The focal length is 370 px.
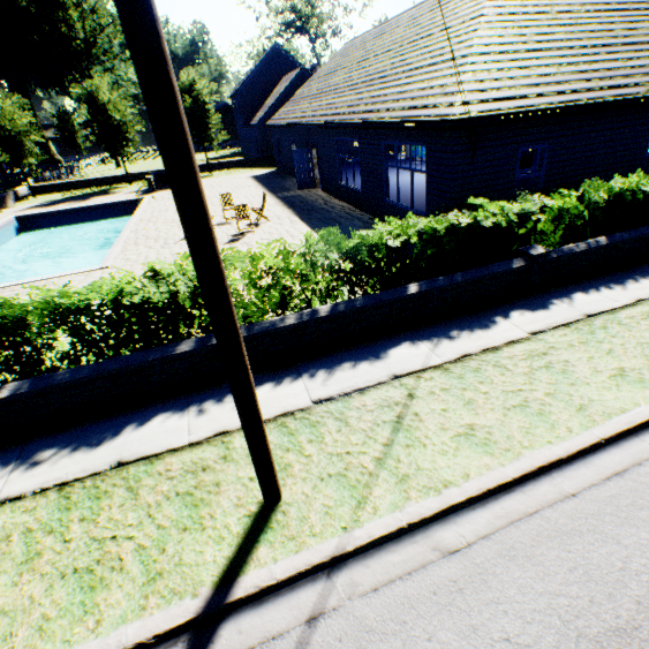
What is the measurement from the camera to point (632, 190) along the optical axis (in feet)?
26.5

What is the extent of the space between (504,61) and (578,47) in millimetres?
2873

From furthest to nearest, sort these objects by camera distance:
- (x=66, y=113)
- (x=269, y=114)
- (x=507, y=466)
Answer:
(x=66, y=113)
(x=269, y=114)
(x=507, y=466)

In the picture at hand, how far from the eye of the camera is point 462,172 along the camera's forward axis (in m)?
9.33

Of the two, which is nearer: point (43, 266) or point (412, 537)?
point (412, 537)

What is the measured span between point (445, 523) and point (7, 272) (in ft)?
85.2

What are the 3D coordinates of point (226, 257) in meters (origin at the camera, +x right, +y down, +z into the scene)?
(-1.67, -1.16, 6.38)

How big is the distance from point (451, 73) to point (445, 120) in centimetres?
231

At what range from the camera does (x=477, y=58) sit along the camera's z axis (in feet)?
30.8

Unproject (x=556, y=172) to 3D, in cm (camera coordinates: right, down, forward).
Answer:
(673, -442, 1021)

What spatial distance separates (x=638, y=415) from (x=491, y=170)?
7.29 meters

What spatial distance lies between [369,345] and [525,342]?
2659 mm

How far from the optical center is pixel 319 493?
13.9ft

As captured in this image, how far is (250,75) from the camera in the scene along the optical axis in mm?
41408

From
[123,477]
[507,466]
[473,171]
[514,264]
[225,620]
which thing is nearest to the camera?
[225,620]

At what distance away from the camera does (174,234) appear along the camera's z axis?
1549 centimetres

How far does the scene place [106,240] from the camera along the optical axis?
2534cm

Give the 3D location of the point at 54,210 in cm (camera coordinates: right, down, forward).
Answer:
(-1684, -721, 2368)

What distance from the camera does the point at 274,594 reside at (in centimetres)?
356

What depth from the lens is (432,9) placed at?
14114mm

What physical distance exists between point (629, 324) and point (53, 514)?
894 cm

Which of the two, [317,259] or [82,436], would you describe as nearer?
[82,436]

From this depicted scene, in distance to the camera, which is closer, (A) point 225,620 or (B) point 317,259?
(A) point 225,620
